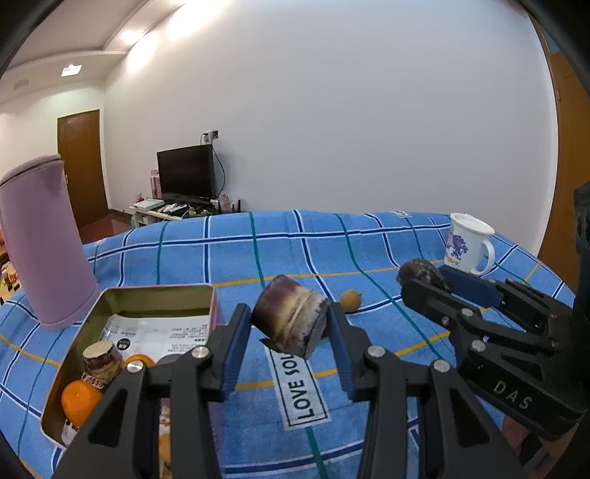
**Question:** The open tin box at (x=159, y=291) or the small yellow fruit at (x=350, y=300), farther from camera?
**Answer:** The small yellow fruit, by depth.

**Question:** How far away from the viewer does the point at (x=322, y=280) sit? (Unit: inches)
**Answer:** 12.2 inches or so.

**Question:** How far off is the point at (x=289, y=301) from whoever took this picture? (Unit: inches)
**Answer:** Depth: 4.3 inches.

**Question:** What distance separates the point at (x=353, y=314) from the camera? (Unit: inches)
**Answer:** About 10.0 inches from the camera.

